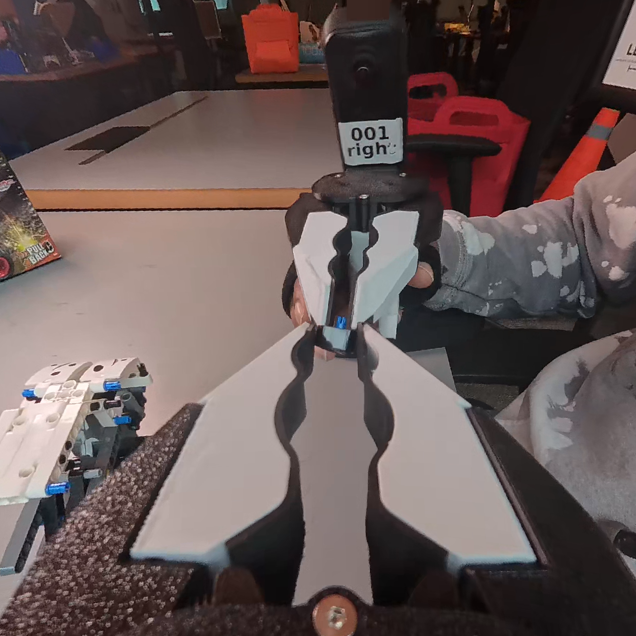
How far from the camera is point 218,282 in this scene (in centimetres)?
50.1

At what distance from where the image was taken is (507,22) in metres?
4.179

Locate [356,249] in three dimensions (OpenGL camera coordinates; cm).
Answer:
(2.6, 4.0, -25.2)

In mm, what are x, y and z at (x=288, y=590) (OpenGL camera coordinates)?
(-16, -157, -202)

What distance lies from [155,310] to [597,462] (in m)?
0.439

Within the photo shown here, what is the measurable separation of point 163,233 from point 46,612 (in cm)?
63.4

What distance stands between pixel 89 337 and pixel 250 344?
172 mm

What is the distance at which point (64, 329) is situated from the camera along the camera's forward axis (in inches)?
17.13

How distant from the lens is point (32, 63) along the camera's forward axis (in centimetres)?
280.4

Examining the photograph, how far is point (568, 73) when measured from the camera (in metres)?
0.883

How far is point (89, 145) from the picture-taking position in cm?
98.7

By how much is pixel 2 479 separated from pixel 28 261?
1.479 ft

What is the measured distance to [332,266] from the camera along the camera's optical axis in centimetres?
19.5

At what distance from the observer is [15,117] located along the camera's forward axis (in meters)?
2.830

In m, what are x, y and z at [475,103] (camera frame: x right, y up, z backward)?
(0.360, 0.470, -0.931)

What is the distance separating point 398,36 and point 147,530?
244 millimetres

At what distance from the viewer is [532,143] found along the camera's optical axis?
3.109ft
